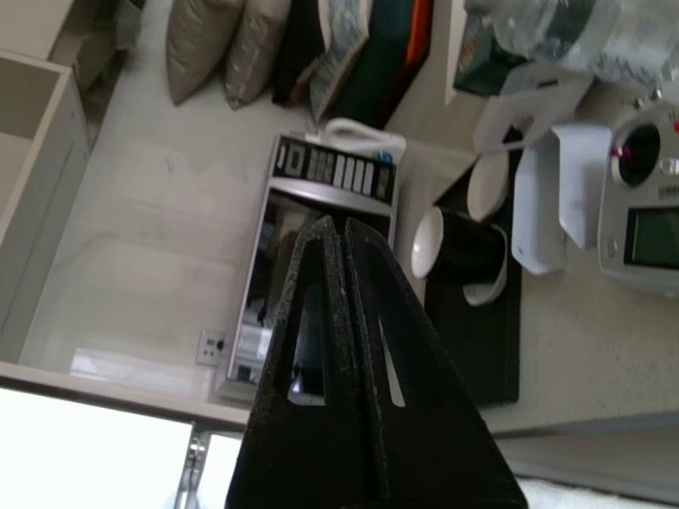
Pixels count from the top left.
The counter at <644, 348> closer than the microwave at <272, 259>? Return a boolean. true
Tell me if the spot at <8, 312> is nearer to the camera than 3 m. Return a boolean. true
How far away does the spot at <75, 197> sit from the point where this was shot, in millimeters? about 1448 mm
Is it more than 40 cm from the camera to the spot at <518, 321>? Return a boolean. true
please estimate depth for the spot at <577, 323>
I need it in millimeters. about 564 mm
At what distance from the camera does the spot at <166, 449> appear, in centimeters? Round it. about 68 cm
